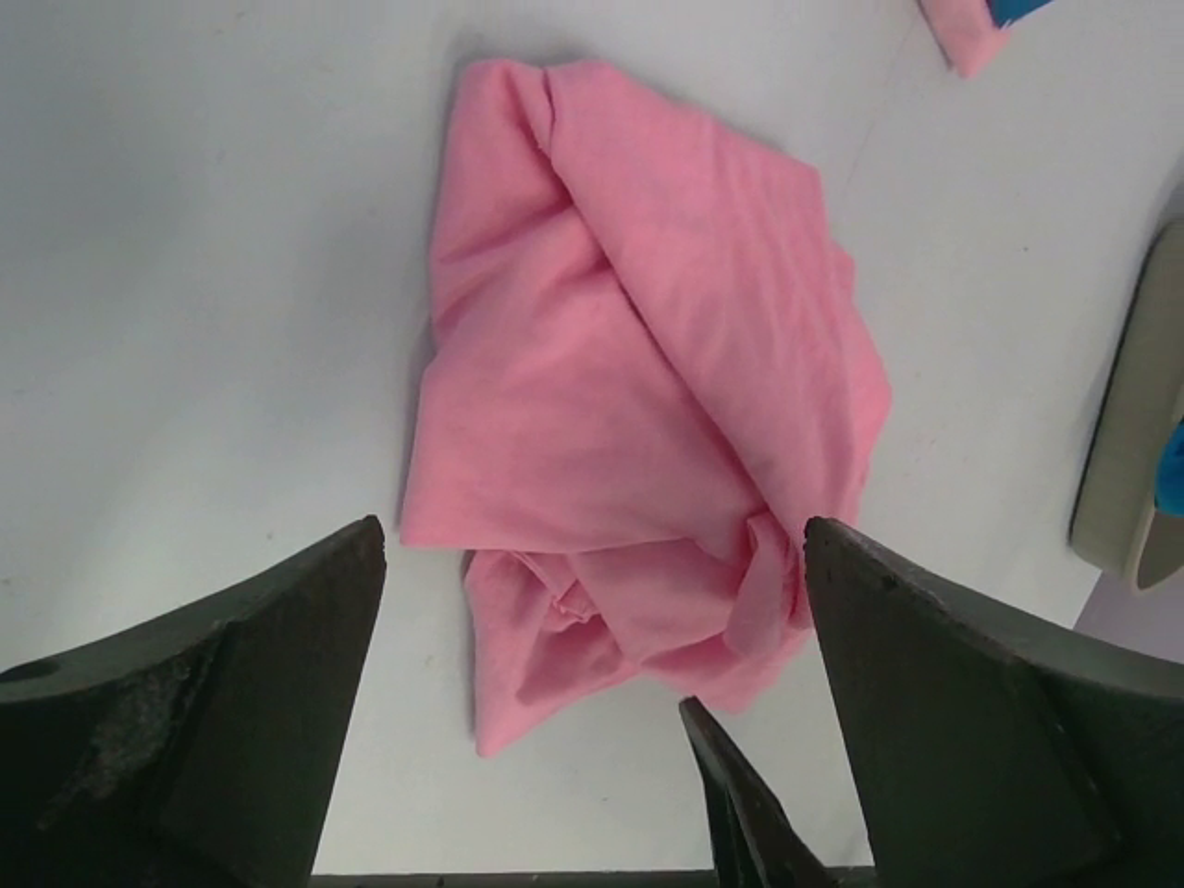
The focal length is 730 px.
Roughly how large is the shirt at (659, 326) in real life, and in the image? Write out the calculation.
Actual size ≈ 24.3 cm
Opposite edges: (619, 683), (684, 106)
Apparent size = √((684 - 619)² + (683 - 106)²) = 581 px
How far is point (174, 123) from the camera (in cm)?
18.3
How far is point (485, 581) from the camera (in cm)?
27.3
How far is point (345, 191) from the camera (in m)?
0.211
